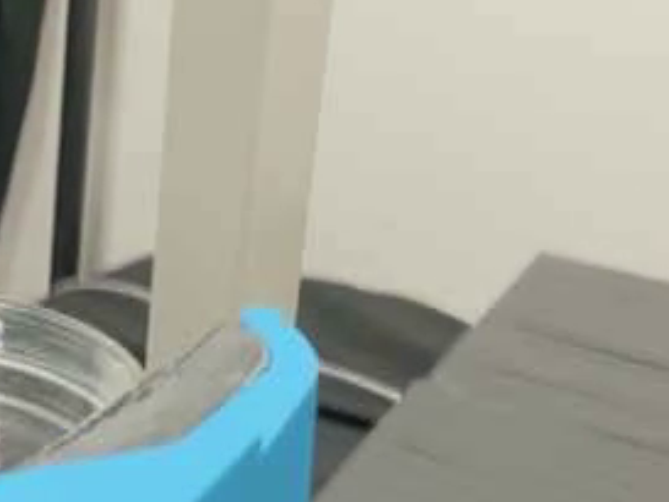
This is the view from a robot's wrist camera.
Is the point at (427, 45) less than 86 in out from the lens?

Yes

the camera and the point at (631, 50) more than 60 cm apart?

Yes

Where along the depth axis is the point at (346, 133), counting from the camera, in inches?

About 45 in

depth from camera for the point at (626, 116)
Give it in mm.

About 1035 mm

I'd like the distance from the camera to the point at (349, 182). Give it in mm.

About 1145 mm

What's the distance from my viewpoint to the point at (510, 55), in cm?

About 106 cm

